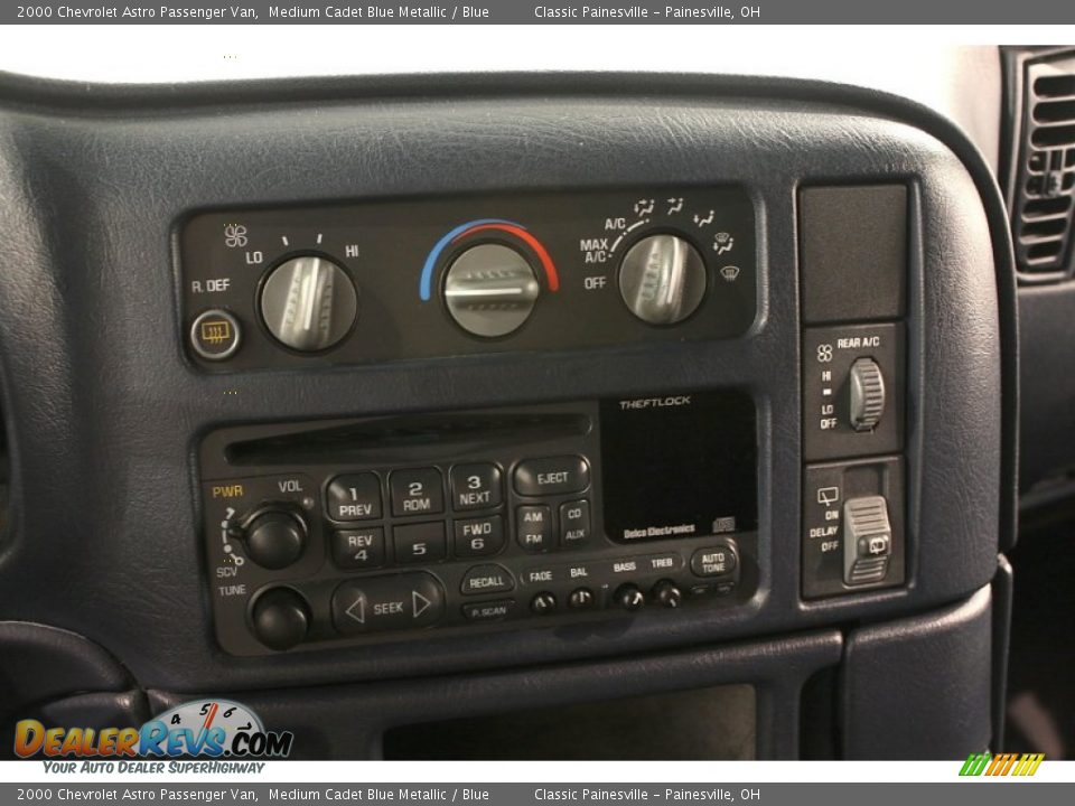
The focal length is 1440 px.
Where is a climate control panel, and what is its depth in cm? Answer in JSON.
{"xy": [467, 277], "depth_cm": 50.9}
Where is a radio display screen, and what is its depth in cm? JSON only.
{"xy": [679, 466], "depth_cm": 54.1}
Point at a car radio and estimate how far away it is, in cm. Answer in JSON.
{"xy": [478, 521], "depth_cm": 52.4}
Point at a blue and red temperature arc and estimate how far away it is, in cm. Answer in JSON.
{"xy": [484, 227], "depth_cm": 51.1}
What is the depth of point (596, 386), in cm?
52.5
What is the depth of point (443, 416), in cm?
52.1
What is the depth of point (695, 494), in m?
0.544
